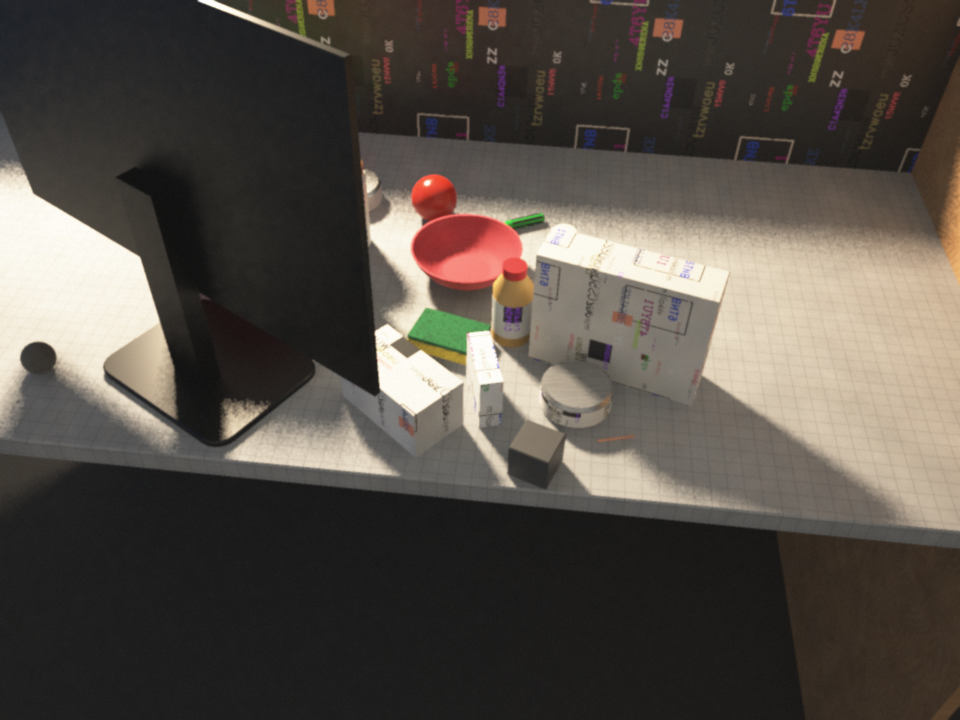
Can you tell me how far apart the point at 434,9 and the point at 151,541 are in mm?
1301

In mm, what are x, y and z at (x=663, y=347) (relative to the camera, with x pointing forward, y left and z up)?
(1026, -210, 14)

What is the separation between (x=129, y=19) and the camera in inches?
30.37

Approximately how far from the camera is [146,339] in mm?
1120

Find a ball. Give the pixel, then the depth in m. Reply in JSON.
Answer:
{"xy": [434, 197], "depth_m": 1.278}

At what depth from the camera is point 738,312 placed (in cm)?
119.3

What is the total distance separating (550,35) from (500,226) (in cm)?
32.7

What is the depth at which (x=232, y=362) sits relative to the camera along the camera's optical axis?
3.589ft

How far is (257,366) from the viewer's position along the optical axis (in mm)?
1090

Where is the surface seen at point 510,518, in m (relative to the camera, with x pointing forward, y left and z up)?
(2.042, -0.069, -0.361)

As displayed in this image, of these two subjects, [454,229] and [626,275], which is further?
[454,229]

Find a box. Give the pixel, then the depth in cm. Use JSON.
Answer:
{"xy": [484, 379], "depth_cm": 99.4}

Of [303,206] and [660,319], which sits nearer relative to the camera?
[303,206]

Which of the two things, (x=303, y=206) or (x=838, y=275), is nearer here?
(x=303, y=206)

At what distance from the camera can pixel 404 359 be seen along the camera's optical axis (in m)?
1.017

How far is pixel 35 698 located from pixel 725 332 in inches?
57.77

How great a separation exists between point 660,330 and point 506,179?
498 mm

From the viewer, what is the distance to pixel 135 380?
106.9 cm

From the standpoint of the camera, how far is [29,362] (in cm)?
106.0
